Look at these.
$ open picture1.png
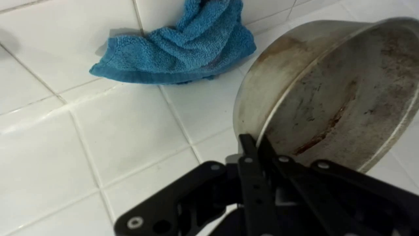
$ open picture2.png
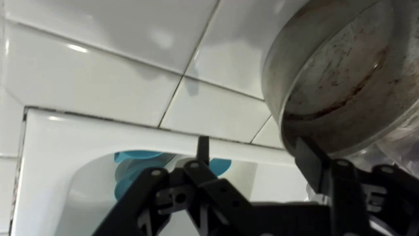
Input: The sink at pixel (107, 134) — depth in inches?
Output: 8.1
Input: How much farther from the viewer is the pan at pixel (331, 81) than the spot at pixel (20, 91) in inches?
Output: 3.6
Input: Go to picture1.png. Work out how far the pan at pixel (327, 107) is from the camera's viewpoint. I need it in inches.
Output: 8.3
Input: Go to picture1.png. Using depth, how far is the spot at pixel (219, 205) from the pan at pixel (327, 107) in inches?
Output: 5.6
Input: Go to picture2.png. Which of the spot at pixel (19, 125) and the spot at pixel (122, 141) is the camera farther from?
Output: spot at pixel (122, 141)
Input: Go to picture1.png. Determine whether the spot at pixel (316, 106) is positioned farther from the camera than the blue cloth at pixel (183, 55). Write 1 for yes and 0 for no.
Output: 0
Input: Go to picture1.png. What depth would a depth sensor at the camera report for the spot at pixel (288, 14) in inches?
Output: 14.2
